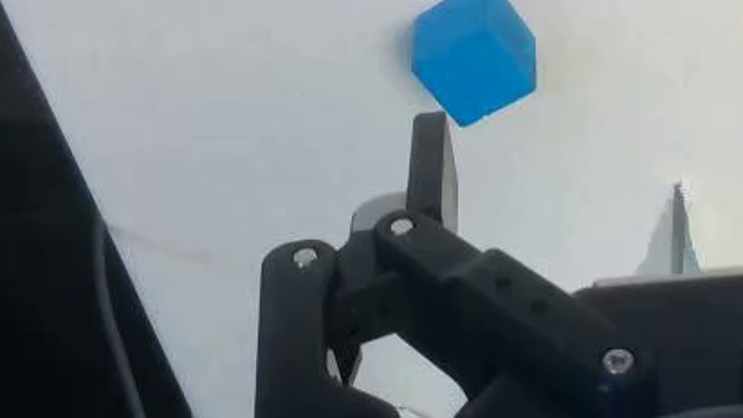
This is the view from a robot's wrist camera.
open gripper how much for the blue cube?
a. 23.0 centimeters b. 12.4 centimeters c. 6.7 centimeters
c. 6.7 centimeters
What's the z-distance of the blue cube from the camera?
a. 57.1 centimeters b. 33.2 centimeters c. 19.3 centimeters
a. 57.1 centimeters
